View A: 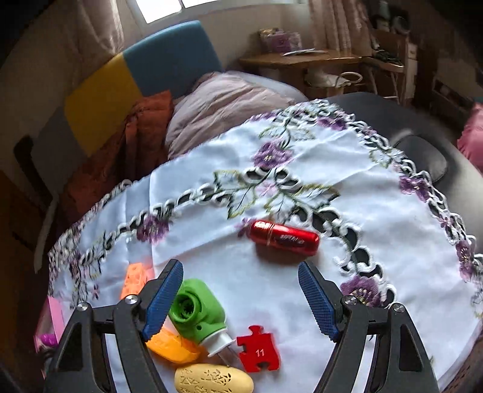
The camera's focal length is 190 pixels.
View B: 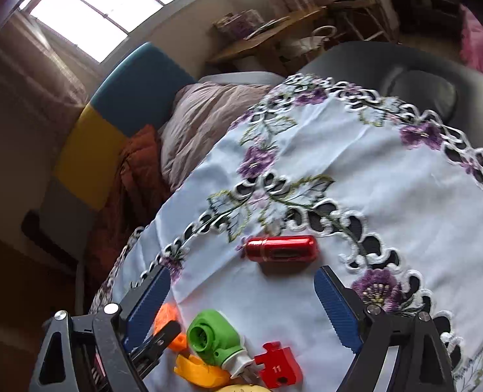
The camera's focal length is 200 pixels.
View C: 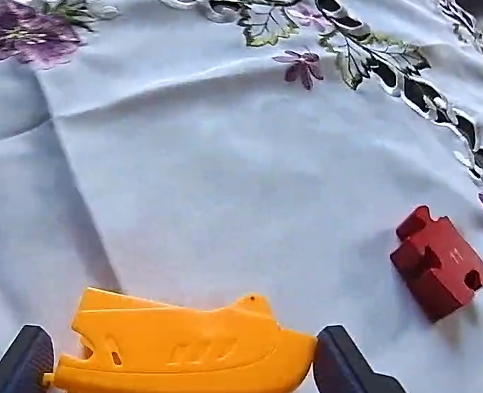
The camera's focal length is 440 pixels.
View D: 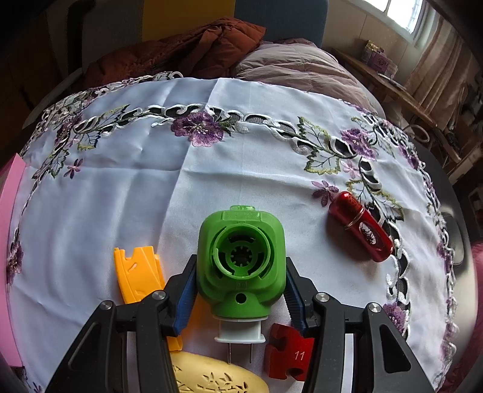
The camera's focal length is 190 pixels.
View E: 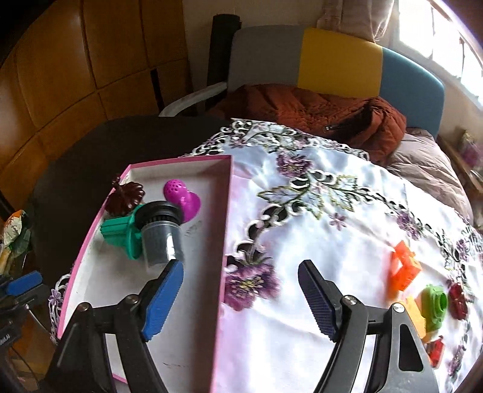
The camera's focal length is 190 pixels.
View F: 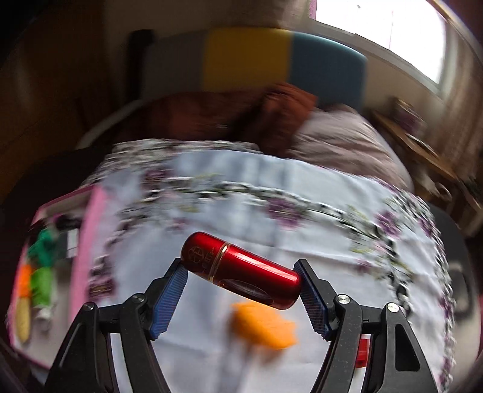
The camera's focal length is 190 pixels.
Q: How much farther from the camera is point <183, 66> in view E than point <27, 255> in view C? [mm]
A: 879
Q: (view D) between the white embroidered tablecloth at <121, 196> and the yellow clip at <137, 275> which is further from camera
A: white embroidered tablecloth
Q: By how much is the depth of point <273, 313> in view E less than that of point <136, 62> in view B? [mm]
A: 464
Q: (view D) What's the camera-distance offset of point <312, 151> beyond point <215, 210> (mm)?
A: 43
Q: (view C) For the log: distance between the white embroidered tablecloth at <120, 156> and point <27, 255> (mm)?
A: 52
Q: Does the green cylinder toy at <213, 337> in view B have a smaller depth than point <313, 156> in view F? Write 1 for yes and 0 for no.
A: 1
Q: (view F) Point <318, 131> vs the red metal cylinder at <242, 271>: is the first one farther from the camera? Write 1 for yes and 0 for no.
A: 1
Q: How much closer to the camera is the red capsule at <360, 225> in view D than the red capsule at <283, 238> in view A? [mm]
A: 46
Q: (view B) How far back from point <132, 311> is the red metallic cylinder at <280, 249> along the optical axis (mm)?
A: 107
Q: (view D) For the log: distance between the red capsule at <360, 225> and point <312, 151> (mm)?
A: 95
